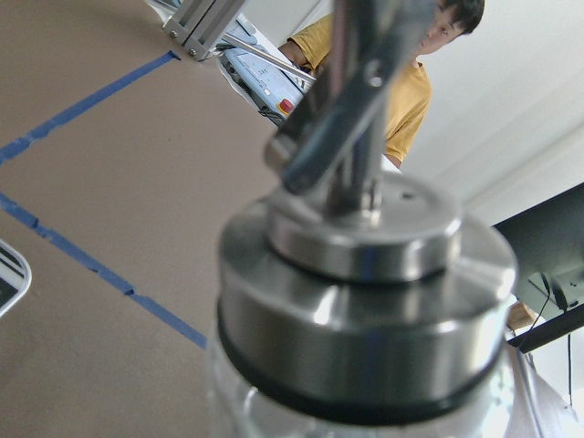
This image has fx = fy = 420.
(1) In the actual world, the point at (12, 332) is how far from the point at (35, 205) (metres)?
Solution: Roughly 0.094 m in a straight line.
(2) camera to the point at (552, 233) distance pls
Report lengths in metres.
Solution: It's roughly 0.799 m from the lens.
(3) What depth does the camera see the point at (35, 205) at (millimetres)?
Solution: Depth: 292 mm.
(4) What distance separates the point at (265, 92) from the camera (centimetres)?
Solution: The depth is 89.7 cm.
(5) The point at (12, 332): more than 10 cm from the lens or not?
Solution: yes
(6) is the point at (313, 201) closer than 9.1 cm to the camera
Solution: no
